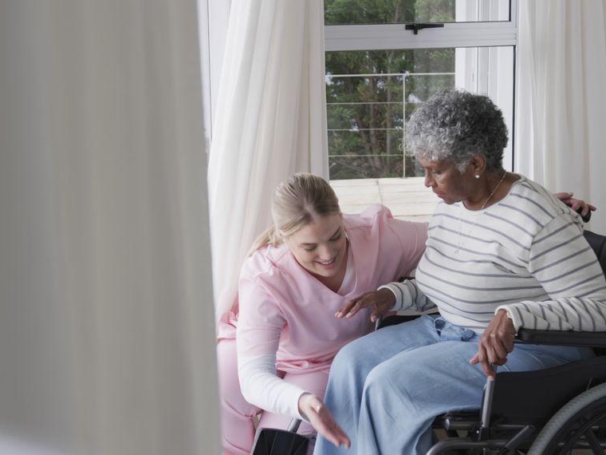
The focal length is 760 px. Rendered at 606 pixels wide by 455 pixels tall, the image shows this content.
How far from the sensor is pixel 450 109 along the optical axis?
176 cm

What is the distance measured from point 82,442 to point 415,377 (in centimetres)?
102

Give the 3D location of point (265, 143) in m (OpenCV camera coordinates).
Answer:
(-0.12, -0.26, 2.33)

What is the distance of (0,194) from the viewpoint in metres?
0.66

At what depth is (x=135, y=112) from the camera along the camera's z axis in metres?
0.70

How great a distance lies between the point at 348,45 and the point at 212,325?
214 centimetres

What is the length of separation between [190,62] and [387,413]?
106 cm

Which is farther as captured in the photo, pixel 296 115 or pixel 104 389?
pixel 296 115

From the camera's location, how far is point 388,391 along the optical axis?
5.26 feet

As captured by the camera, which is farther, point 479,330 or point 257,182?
point 257,182

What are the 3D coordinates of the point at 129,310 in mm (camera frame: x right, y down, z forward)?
(-165, 79, 714)

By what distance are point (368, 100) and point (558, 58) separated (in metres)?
0.68

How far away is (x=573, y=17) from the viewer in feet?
8.54

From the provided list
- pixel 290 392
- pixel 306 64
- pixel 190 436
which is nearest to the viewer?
pixel 190 436

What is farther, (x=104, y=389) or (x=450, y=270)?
(x=450, y=270)

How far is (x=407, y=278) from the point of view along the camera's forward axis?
2064 mm

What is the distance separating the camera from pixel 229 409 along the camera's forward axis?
193 cm

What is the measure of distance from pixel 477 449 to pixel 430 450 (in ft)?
0.44

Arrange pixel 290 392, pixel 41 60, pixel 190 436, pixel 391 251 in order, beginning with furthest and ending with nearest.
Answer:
pixel 391 251 > pixel 290 392 > pixel 190 436 > pixel 41 60

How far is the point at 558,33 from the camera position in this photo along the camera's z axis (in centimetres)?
261

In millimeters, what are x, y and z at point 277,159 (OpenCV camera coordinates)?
(-79, -214, 2370)

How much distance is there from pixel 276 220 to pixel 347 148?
3.48ft

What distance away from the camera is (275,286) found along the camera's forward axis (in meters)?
1.89
